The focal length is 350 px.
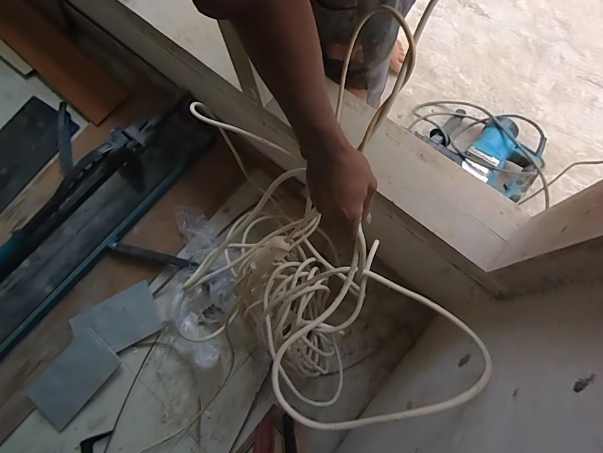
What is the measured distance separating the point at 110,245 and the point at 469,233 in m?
0.889

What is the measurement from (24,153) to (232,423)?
97.2 centimetres

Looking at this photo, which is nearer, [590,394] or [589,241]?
[590,394]

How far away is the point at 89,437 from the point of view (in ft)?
2.837

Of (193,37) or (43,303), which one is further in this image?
(43,303)

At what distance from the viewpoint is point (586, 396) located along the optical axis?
289mm

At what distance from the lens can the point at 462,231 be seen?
0.592 meters

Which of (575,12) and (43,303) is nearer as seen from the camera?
(43,303)

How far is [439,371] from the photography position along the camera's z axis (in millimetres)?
608

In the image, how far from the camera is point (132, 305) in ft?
3.049

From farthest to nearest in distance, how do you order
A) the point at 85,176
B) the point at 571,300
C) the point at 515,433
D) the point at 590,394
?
the point at 85,176 > the point at 571,300 > the point at 515,433 > the point at 590,394

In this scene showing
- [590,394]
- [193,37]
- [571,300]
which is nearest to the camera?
[590,394]

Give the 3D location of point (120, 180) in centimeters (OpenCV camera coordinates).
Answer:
(-50.5, -12.9, 98.4)

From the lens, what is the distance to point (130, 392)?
887 mm

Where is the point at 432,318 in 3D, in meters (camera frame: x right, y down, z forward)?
(0.318, 0.224, 0.855)

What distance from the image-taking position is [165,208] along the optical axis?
1.001 m

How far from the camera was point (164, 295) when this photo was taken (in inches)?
36.76

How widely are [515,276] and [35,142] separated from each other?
50.38 inches

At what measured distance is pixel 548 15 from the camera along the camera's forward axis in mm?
1206

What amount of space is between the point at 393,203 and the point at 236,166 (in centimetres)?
58.5

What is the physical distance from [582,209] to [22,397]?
121.4 cm

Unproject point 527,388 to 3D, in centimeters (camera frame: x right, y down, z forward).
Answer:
(23.5, 16.8, 36.6)

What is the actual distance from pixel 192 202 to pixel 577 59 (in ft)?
4.346
